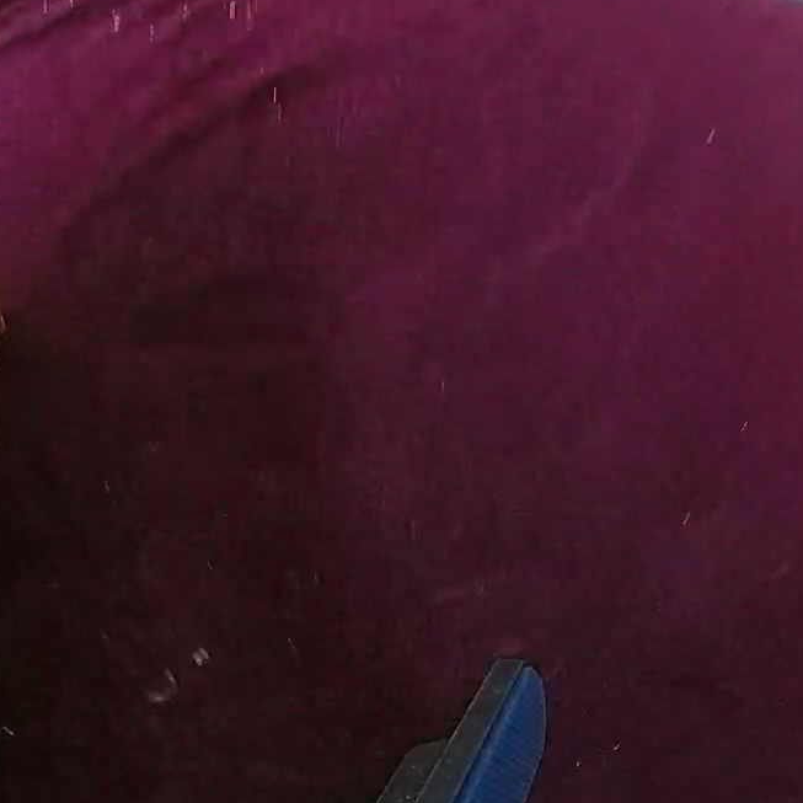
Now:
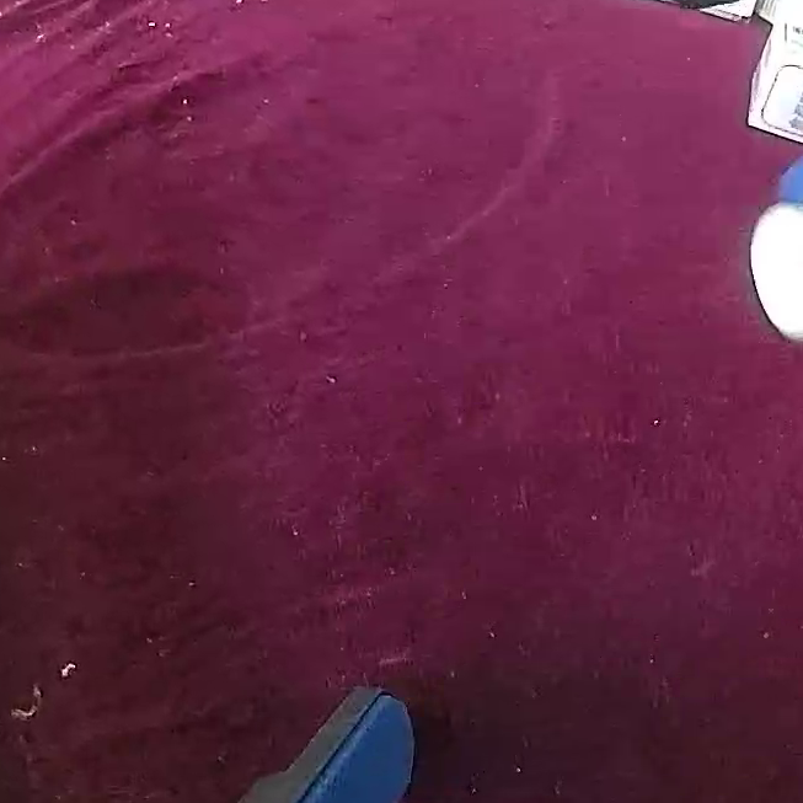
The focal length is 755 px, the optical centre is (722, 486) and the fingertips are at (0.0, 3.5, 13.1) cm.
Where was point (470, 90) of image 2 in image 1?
[559, 84]
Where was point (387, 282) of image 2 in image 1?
[489, 280]
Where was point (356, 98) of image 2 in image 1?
[446, 92]
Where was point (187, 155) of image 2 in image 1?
[280, 151]
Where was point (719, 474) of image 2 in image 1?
[802, 475]
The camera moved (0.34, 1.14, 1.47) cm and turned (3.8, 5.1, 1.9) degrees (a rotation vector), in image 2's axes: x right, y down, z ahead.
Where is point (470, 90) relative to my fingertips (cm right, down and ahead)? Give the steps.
In image 1: (559, 84)
Lens distortion: too large to triangulate
Depth by eye ~ 23.0 cm
Right of the camera ~ -8.9 cm
Down from the camera ~ -14.0 cm
From the fingertips = (right, down, depth) - fingertips = (-8.9, -14.0, 23.0) - (0.0, 3.5, 13.1) = (-8.9, -17.5, 9.9) cm
Would the fingertips close on that exact spot? no
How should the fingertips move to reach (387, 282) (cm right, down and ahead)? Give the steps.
In image 1: (489, 280)
Lens distortion: too large to triangulate
Depth by eye ~ 16.7 cm
Right of the camera ~ -8.2 cm
Down from the camera ~ -5.0 cm
From the fingertips = (right, down, depth) - fingertips = (-8.2, -5.0, 16.7) - (0.0, 3.5, 13.1) = (-8.2, -8.5, 3.6) cm
Would the fingertips close on that exact spot? no
